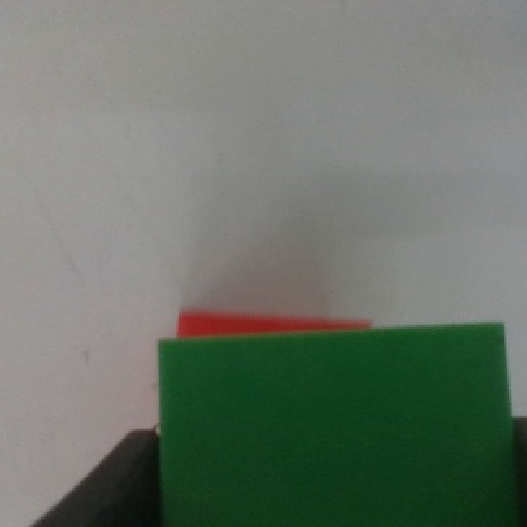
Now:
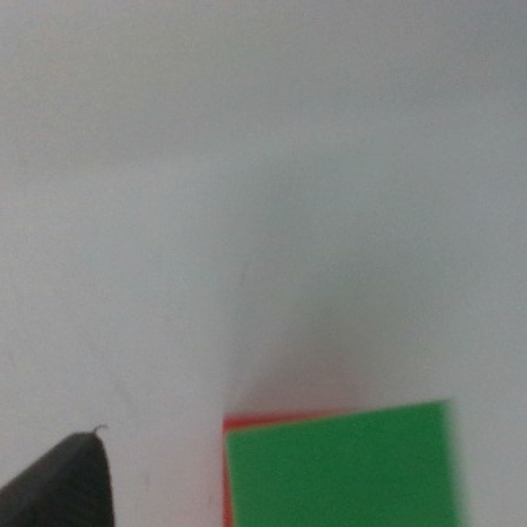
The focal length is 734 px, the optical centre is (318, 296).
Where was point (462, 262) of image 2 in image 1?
[458, 179]
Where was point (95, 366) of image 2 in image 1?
[42, 227]
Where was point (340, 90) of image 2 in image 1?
out of view
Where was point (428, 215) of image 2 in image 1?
[431, 121]
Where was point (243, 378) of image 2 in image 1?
[204, 265]
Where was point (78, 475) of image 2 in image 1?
on the gripper
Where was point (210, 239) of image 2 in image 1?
[189, 107]
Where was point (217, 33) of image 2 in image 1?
out of view
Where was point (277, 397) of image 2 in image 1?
[238, 292]
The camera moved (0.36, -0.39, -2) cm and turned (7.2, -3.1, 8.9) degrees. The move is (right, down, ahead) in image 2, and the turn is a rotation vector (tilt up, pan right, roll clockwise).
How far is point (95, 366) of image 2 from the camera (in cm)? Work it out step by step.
In image 1: (42, 227)
Lens distortion: small
Without the rotation = (42, 227) rotated by (-7.2, 3.1, -8.9) degrees = (86, 359)
Disparity in x = 86 - 95 = -9 px, too small to triangulate
Depth by eye ~ 25.4 cm
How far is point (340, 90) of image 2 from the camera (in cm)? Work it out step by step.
In image 1: out of view, so can't triangulate
Depth by eye ~ 28.2 cm
